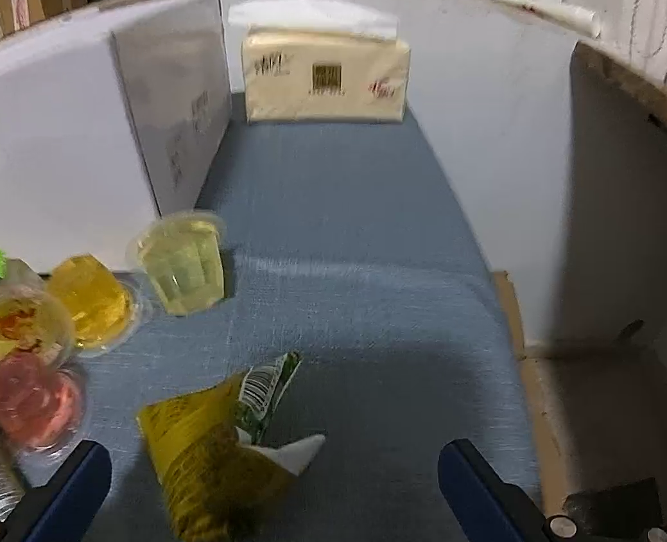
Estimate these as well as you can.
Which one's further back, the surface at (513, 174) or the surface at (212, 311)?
The surface at (513, 174) is deeper.

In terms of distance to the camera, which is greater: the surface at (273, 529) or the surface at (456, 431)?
The surface at (456, 431) is the more distant one.

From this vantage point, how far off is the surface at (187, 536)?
It's 8.4cm away.

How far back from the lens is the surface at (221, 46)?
The surface at (221, 46) sits about 26.8cm away.

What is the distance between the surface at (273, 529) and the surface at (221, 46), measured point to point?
I get 31.6cm.

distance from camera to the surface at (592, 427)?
76.9cm from the camera.

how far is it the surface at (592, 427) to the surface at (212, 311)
~98.8cm

